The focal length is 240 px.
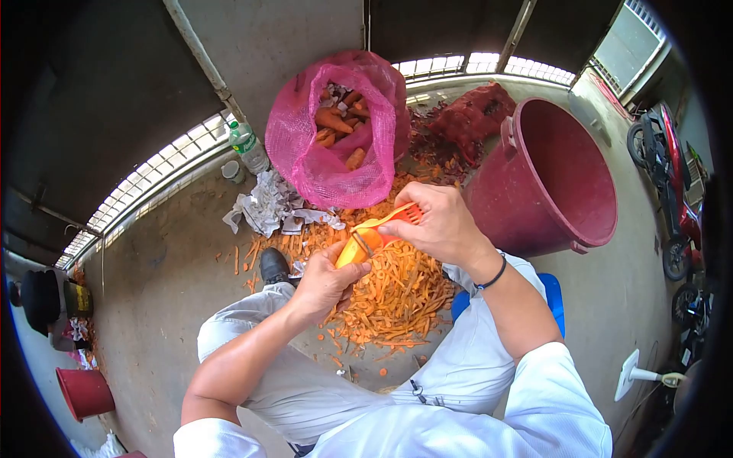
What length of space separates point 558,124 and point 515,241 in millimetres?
400

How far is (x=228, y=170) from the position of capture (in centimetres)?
87.4

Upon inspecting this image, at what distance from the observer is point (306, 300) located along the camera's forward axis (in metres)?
0.29

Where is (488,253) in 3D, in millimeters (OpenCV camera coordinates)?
(156, 26, 264)

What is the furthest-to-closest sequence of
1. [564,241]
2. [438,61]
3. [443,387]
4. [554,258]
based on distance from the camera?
[438,61], [554,258], [564,241], [443,387]

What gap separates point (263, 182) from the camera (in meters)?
0.81

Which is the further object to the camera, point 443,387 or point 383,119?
point 383,119

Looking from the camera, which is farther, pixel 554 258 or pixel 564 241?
pixel 554 258

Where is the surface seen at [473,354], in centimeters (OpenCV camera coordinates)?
(20.3, 22.4, 35.3)

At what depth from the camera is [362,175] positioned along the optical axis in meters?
0.62

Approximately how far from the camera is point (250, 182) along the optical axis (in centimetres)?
95.1

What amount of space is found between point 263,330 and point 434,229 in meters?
0.25

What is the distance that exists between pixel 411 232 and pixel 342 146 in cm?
45.6

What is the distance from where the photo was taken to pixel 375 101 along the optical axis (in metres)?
0.54

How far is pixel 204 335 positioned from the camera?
1.040 ft

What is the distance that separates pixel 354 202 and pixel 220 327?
423 millimetres

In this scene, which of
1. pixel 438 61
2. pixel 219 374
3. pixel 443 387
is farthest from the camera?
pixel 438 61

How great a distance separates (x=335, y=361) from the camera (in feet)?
2.52

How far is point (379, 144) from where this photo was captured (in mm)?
560

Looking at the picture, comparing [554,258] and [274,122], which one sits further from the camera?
[554,258]

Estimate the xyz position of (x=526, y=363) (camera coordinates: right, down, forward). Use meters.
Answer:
(0.235, 0.188, 0.236)

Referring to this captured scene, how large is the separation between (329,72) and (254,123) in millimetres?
561

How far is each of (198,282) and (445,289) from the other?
1031 millimetres
